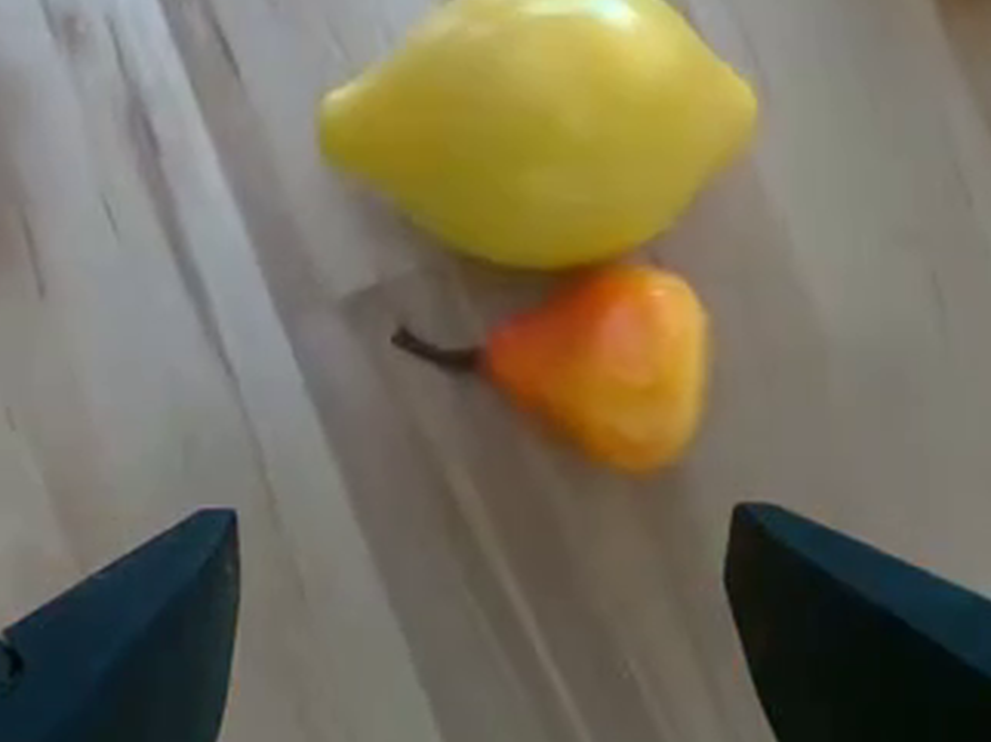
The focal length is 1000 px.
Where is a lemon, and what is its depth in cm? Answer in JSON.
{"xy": [540, 115], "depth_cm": 14.0}
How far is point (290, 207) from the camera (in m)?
0.171
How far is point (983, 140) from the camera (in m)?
0.185
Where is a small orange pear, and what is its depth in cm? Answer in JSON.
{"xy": [607, 361], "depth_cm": 14.8}
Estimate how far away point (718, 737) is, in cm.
17.0
